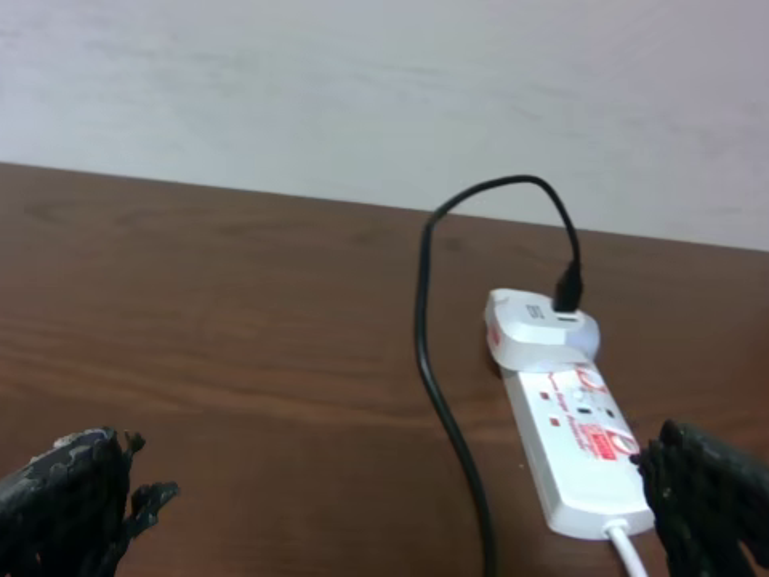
Relative to the jaws, the side-to-side position of the white adapter near column 545, row 342 is 10.7 cm right.
